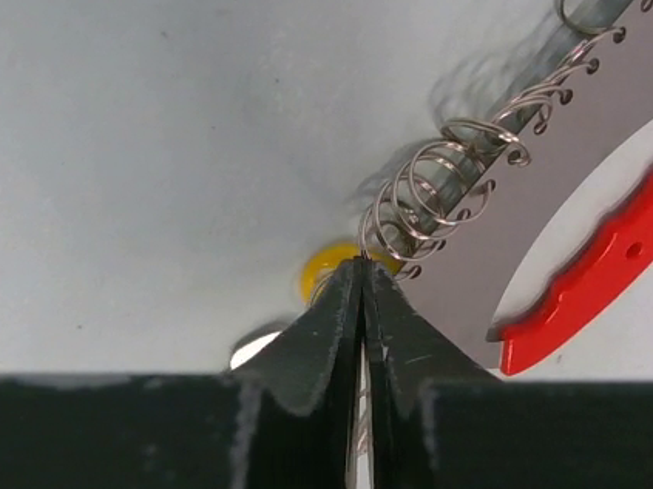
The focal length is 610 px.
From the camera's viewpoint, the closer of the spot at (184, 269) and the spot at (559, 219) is the spot at (184, 269).
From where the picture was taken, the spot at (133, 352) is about 16.2 cm away.
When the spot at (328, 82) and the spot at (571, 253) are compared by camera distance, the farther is the spot at (571, 253).
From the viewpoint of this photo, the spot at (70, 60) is 12.1 cm away.
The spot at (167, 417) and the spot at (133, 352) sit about 13.5 cm from each other.
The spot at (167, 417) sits 3.5 cm from the camera.
